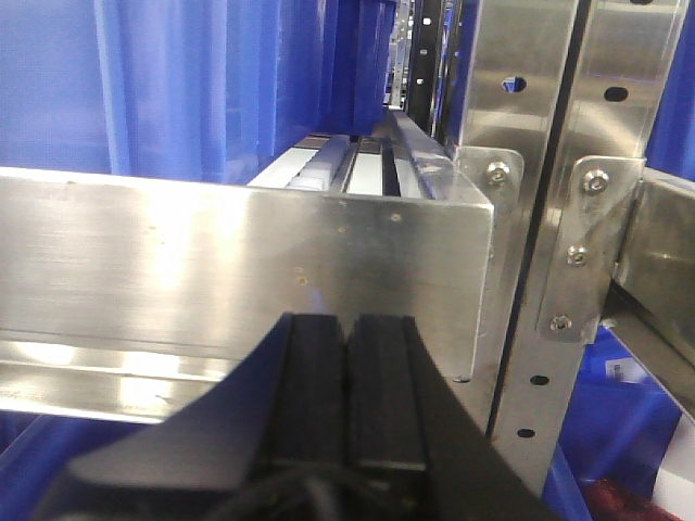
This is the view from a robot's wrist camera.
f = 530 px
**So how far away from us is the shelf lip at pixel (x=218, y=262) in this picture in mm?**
199 mm

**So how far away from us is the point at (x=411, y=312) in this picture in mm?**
199 mm

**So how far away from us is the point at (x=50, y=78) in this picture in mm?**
230 mm

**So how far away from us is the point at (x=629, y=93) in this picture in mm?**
283 mm

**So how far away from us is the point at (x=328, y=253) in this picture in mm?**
197 mm

